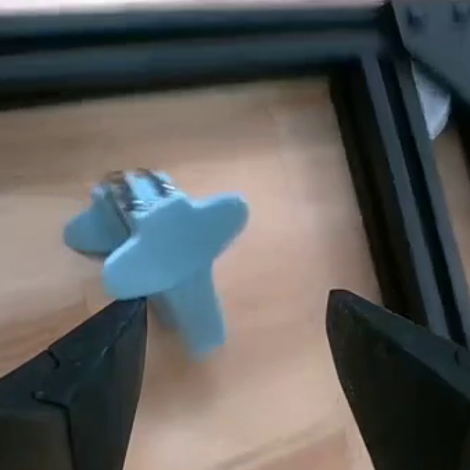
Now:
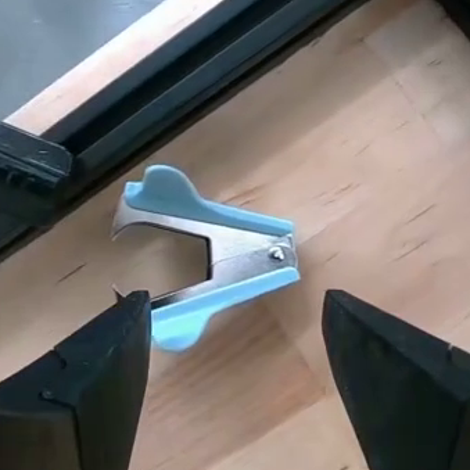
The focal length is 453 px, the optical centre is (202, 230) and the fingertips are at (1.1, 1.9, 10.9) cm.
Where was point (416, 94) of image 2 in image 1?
[293, 180]
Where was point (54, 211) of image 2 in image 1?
out of view
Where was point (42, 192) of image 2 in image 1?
out of view
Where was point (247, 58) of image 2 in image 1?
[175, 68]
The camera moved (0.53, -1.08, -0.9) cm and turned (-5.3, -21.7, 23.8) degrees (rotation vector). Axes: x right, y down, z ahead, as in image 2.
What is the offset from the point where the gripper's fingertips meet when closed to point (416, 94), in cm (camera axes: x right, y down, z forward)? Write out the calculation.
In image 1: (293, 180)
Lens distortion: small
With the camera's turn undone = (293, 180) rotated by (5.3, 21.7, -23.8) degrees = (450, 48)
Parallax in y = 48 - 94 = -46 px
Pixels from centre = 48 - 230 = -182 px
Depth = (focal length × move down - pixels from centre × move ahead) / parallax = (453 × (-1.08) - (-182) × (-0.9)) / (-46) = (-489.24 - 163.8) / (-46) = -653.04 / (-46) = 14.2 cm
Right of the camera = (x - centre x) × depth / focal length = (416 - 202) × 14.2 / 453 = 6.7 cm
Down from the camera = (y - centre y) × depth / focal length = (94 - 230) × 14.2 / 453 = -4.3 cm
From the fingertips = (right, down, depth) - fingertips = (6.7, -4.3, 14.2) - (1.1, 1.9, 10.9) = (5.6, -6.2, 3.3) cm
Between the fingers? no
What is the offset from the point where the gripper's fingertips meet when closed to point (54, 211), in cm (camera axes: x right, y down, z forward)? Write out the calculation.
In image 1: out of view, so can't triangulate
Depth ≈ 13.8 cm
Right of the camera = (x - centre x) × depth / focal length = (54 - 202) × 13.8 / 453 = -4.5 cm
Down from the camera = (y - centre y) × depth / focal length = (211 - 230) × 13.8 / 453 = -0.6 cm
From the fingertips = (right, down, depth) - fingertips = (-4.5, -0.6, 13.8) - (1.1, 1.9, 10.9) = (-5.6, -2.5, 2.9) cm
Between the fingers? no
